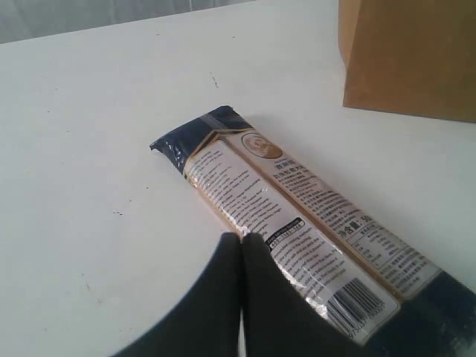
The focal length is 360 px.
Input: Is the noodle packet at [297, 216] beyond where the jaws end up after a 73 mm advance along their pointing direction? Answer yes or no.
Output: Yes
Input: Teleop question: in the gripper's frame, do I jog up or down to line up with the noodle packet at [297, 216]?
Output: Down
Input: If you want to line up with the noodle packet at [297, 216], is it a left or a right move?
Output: Right!
